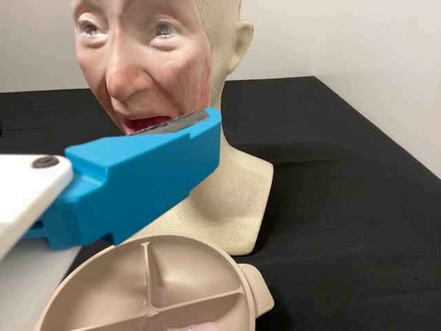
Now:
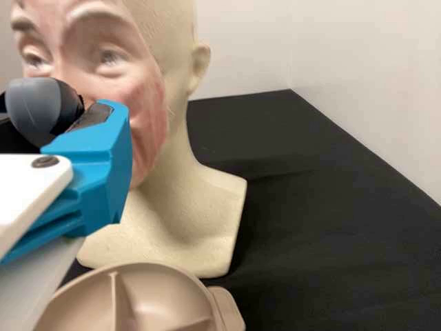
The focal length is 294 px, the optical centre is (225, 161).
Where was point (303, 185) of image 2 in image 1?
[327, 173]
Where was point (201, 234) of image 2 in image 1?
[229, 213]
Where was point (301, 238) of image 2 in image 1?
[325, 225]
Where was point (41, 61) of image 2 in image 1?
[97, 29]
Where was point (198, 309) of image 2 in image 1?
[228, 283]
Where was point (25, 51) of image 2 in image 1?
[81, 18]
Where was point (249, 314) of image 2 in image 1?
[274, 292]
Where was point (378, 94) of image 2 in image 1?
[411, 85]
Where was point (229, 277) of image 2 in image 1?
[255, 256]
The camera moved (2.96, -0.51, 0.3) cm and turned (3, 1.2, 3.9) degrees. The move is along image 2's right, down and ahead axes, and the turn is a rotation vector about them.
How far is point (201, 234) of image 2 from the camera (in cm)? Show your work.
In image 1: (229, 213)
Lens distortion: small
With the camera's turn undone = (229, 213) rotated by (-3, -1.2, -3.9) degrees = (227, 229)
Shift in x = 227 − 201 = 26 px
Pixels from centre = 227 − 225 = 2 px
Depth = (focal length × move right − pixels from centre × move ahead) ÷ shift = (294 × 2.96 − 2 × 0.3) ÷ 26 = (870.24 − 0.6) ÷ 26 = 869.64 ÷ 26 = 33.4 cm
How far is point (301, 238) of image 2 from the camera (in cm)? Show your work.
In image 1: (325, 225)
Lens distortion: small
With the camera's turn undone = (325, 225) rotated by (-3, -1.2, -3.9) degrees = (324, 234)
Shift in x = 324 − 301 = 23 px
Pixels from centre = 324 − 225 = 99 px
Depth = (focal length × move right − pixels from centre × move ahead) ÷ shift = (294 × 2.96 − 99 × 0.3) ÷ 23 = (870.24 − 29.7) ÷ 23 = 840.54 ÷ 23 = 36.5 cm
